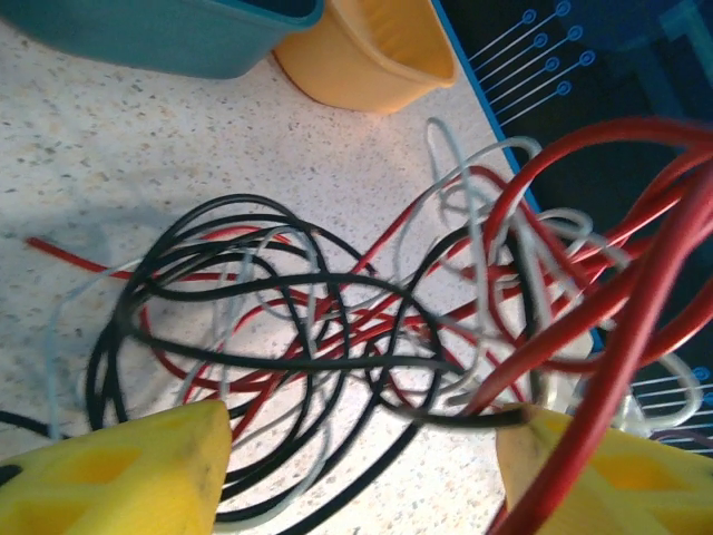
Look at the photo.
Between the surface at (497,427) and the surface at (702,259), what's the distance, in millimetres? Digits only.
=> 621
From this vantage point, how far off is the surface at (702,259), in millimetres? Digits only.
=> 547
What is the distance between the camera and the surface at (80,365), in millimetres? Digits only.
=> 155
Of the two, the surface at (419,127) and the surface at (380,134), which one is farther back?
=> surface at (419,127)
Estimate how far from the lens the surface at (497,427) is. Give it in millimetres. Digits only.
=> 85
From where this photo was taken, how far away is the surface at (283,489), in millimetres? Digits only.
=> 193
Give me the depth of the surface at (98,202). Give it in millimetres. Digits only.
=> 180
